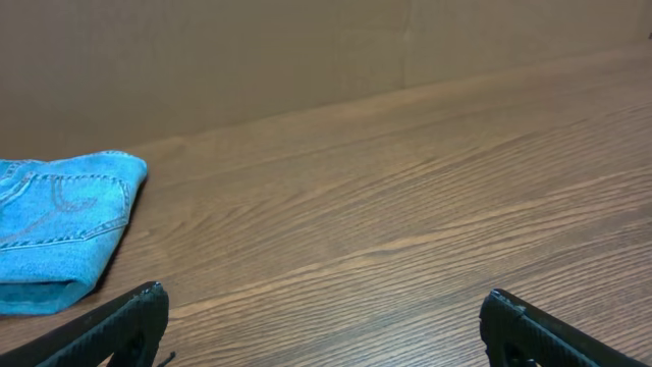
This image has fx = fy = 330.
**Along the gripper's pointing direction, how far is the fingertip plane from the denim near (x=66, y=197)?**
That'd be 24.7 centimeters.

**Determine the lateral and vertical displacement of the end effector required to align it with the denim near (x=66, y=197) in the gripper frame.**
It's 28.7 centimeters left and 10.0 centimeters down.

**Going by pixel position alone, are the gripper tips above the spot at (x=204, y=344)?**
Yes.

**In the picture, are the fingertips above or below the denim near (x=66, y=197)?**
In the picture, the fingertips are below the denim near (x=66, y=197).

